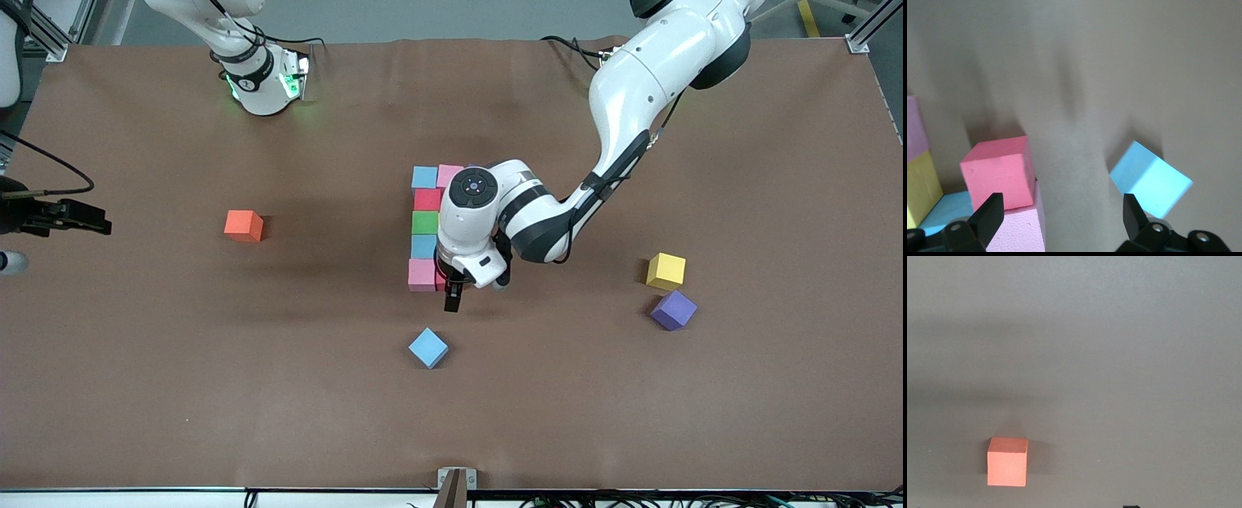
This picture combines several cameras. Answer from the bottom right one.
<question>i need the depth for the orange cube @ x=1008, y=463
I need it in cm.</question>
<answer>53 cm.</answer>
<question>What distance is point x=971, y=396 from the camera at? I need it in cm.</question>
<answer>56 cm.</answer>
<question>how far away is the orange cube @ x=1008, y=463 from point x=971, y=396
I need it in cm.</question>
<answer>13 cm.</answer>
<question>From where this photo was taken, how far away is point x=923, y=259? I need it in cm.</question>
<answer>50 cm.</answer>
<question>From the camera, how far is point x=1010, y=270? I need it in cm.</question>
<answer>51 cm.</answer>
